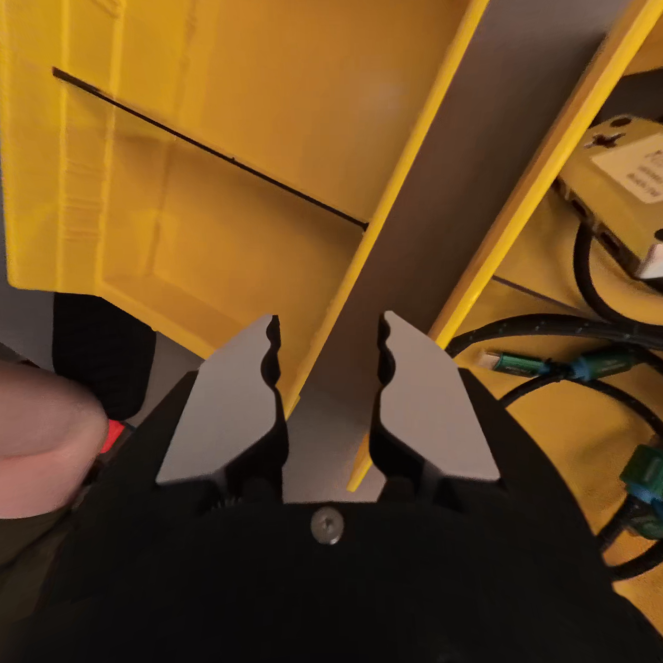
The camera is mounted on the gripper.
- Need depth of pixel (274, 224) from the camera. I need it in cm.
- about 23.1 centimeters
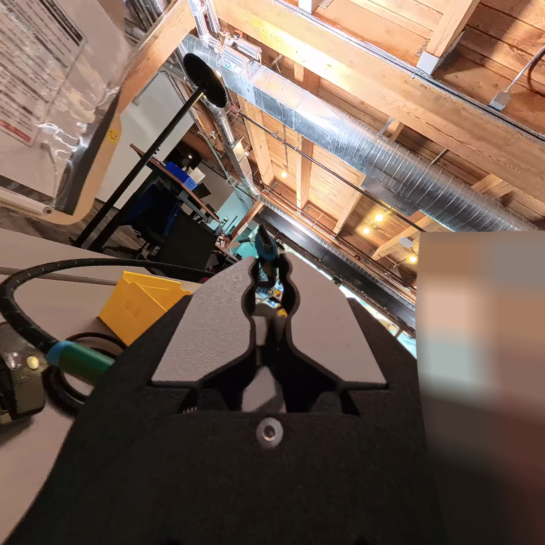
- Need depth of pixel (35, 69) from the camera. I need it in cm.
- about 29.2 centimeters
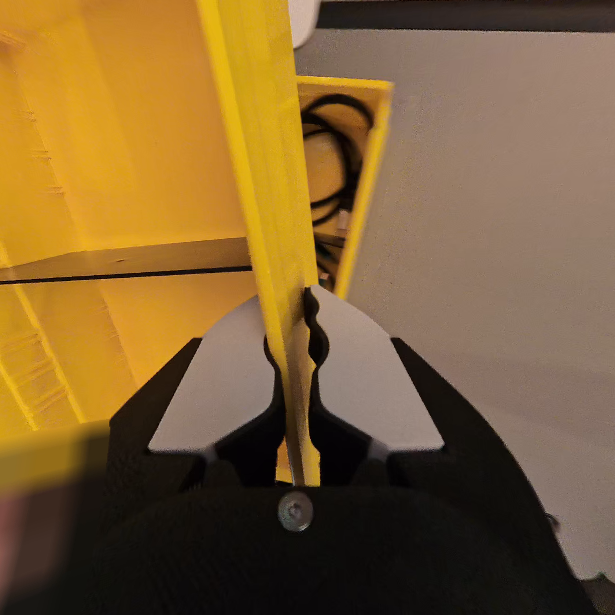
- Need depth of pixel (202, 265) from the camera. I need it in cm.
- about 13.4 centimeters
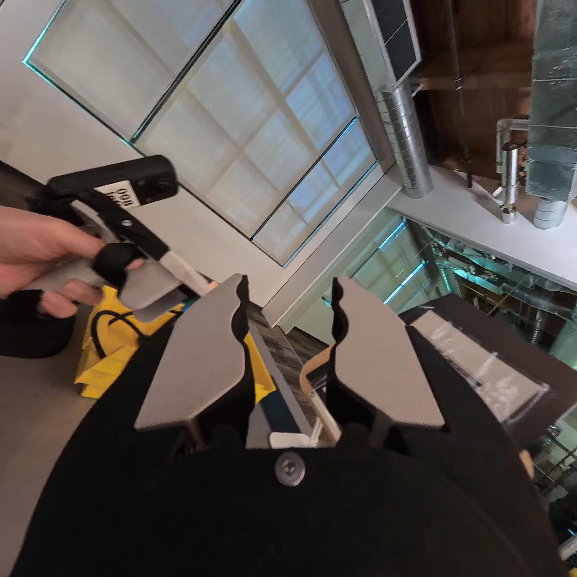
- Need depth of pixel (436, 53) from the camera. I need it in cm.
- about 252.5 centimeters
